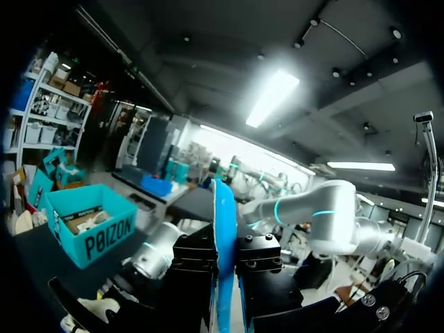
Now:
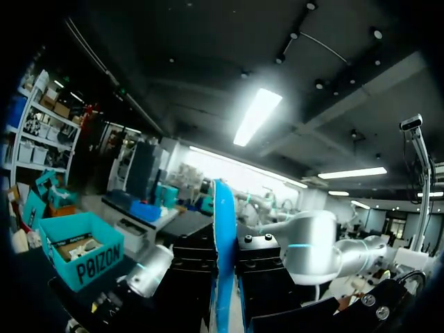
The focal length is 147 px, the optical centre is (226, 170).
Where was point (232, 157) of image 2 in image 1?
[242, 137]
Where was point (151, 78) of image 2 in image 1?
[164, 56]
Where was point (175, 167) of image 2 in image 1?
[185, 145]
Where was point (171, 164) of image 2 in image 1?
[181, 141]
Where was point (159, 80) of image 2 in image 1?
[173, 58]
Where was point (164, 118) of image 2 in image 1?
[175, 96]
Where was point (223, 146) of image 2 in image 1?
[235, 126]
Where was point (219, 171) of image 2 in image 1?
[229, 151]
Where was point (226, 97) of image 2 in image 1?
[241, 77]
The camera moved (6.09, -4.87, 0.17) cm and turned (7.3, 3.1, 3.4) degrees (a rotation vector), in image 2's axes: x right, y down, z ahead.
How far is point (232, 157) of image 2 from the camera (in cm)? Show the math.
Match in image 1: (242, 137)
Lens distortion: small
With the camera's turn undone = (242, 137) rotated by (-7.3, -3.1, -3.4) degrees = (232, 156)
Disparity in y = 156 - 157 = -1 px, too small to triangulate
Depth by eye ~ 488.0 cm
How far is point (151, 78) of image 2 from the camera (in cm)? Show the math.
Match in image 1: (164, 56)
Lens distortion: too large to triangulate
Depth by eye ~ 263.1 cm
